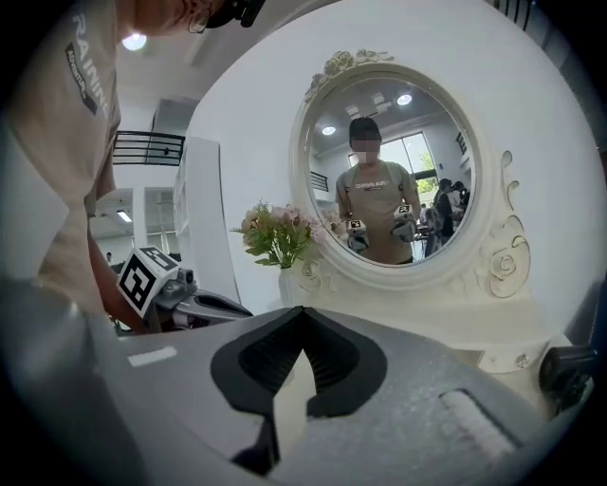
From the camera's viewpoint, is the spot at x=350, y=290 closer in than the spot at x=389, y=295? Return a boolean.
false
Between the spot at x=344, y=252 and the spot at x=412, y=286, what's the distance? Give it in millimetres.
186 mm
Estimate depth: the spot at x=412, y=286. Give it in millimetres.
271 mm
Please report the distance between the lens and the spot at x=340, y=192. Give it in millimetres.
400 mm
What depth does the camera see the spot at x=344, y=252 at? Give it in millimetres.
381 mm
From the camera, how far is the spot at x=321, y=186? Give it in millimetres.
424 mm
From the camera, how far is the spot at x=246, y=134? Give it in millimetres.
650 mm
